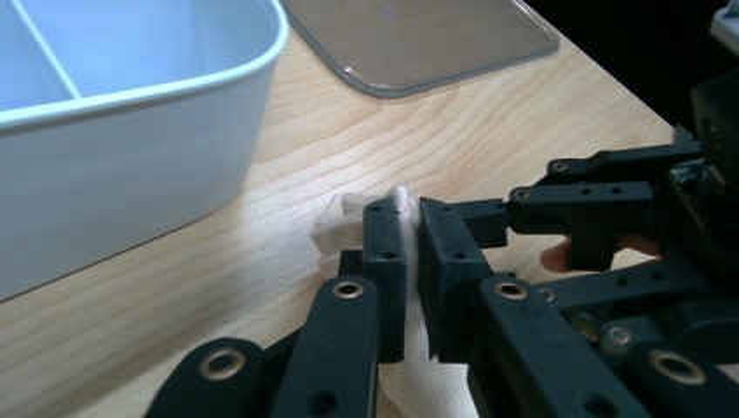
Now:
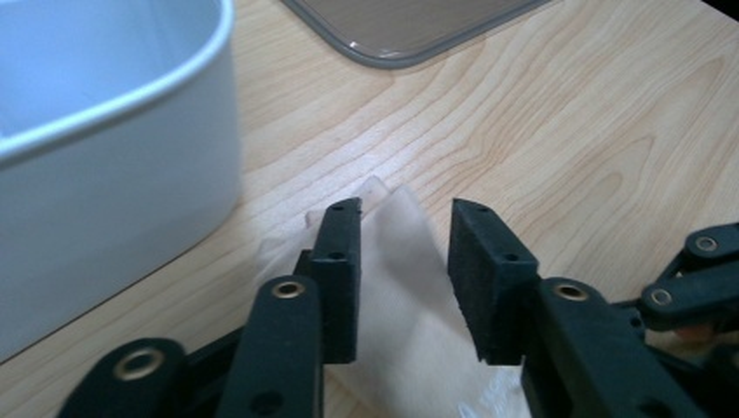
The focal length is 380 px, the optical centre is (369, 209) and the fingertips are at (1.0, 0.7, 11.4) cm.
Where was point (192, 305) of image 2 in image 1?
[192, 271]
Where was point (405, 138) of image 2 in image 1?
[387, 157]
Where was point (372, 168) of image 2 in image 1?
[358, 177]
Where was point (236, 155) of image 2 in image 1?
[253, 146]
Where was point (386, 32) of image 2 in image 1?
[378, 66]
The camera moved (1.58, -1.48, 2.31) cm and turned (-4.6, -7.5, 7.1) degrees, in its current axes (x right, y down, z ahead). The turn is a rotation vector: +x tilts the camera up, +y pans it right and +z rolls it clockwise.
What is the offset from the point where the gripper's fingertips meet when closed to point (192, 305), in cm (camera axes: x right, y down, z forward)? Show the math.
Match in image 1: (192, 271)
Lens distortion: small
Corrected for the turn = (192, 271) rotated by (4.6, 7.5, -7.1) degrees = (257, 255)
Shift in x = 257 - 192 = 65 px
Pixels from centre = 257 - 369 = -112 px
Depth = (focal length * move right - pixels from centre * move ahead) / shift = (380 * 1.58 - (-112) * 2.31) / 65 = (600.4 - (-258.72)) / 65 = 859.12 / 65 = 13.2 cm
Right of the camera = (x - centre x) * depth / focal length = (192 - 369) * 13.2 / 380 = -6.1 cm
Down from the camera = (y - centre y) * depth / focal length = (305 - 209) * 13.2 / 380 = 3.3 cm
From the fingertips = (right, down, depth) - fingertips = (-6.1, 3.3, 13.2) - (1.0, 0.7, 11.4) = (-7.1, 2.6, 1.8) cm
Between the fingers? no
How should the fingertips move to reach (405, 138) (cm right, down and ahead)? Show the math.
Match in image 1: (387, 157)
Lens distortion: small
Corrected for the turn = (387, 157) rotated by (4.6, 7.5, -7.1) degrees = (429, 120)
Shift in x = 429 - 405 = 24 px
Pixels from centre = 429 - 369 = 60 px
Depth = (focal length * move right - pixels from centre * move ahead) / shift = (380 * 1.58 - 60 * 2.31) / 24 = (600.4 - 138.6) / 24 = 461.8 / 24 = 19.2 cm
Right of the camera = (x - centre x) * depth / focal length = (405 - 369) * 19.2 / 380 = 1.8 cm
Down from the camera = (y - centre y) * depth / focal length = (138 - 209) * 19.2 / 380 = -3.6 cm
From the fingertips = (right, down, depth) - fingertips = (1.8, -3.6, 19.2) - (1.0, 0.7, 11.4) = (0.8, -4.3, 7.8) cm
Between the fingers? no
